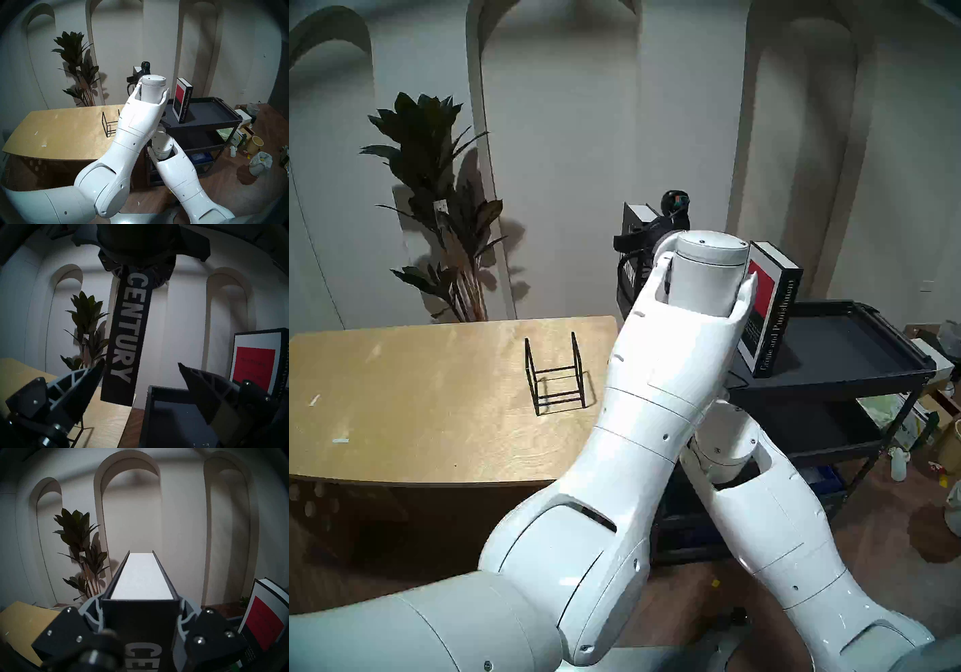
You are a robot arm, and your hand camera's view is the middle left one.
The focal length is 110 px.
nearer the camera, point x=190, y=299 or the CENTURY book located at x=126, y=336: the CENTURY book located at x=126, y=336
point x=89, y=411 depth: 0.379 m
the CENTURY book located at x=126, y=336 to point x=207, y=237 straight line: 2.269 m
viewer distance to point x=207, y=237: 1.385 m
